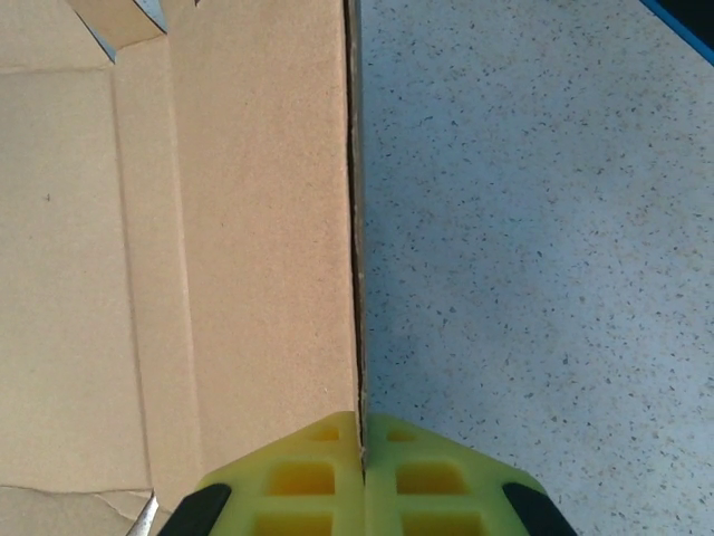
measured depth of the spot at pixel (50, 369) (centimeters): 23.2
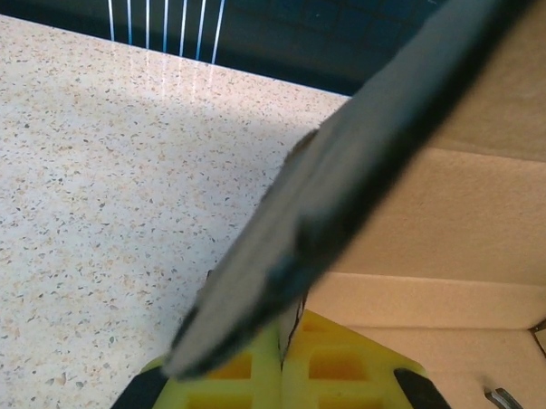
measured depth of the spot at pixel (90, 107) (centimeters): 30.5
